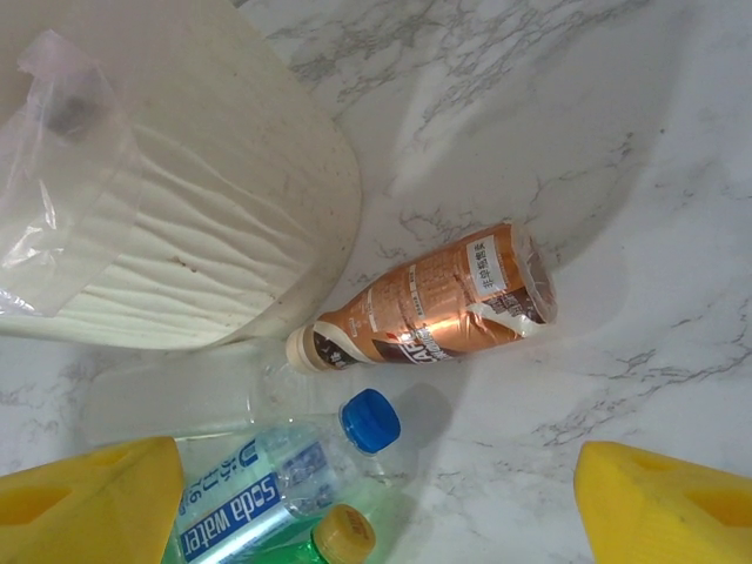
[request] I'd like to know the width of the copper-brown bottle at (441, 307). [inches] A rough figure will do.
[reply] 2 inches
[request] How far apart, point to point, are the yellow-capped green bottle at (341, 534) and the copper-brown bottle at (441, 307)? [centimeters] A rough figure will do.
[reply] 13 centimeters
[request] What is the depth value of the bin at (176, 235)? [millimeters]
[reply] 215 millimeters
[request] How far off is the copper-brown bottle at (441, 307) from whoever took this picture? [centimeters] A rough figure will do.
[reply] 23 centimeters
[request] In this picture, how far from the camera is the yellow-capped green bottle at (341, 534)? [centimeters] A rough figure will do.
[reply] 23 centimeters
